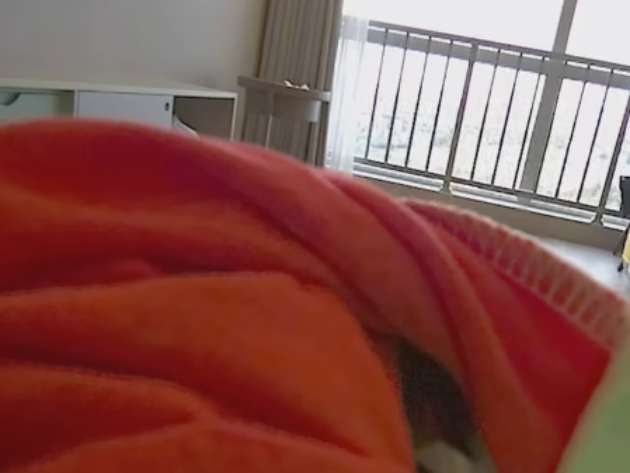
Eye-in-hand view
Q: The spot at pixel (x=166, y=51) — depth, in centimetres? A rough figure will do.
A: 288 cm
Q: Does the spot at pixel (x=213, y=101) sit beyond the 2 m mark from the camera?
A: yes
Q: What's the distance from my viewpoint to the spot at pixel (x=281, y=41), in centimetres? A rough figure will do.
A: 355 cm
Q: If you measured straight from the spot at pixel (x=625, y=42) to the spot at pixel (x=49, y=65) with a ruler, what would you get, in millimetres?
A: 2616 mm
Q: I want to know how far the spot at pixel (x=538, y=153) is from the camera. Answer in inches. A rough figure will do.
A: 140 in
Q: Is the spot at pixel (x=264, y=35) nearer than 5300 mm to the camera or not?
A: yes
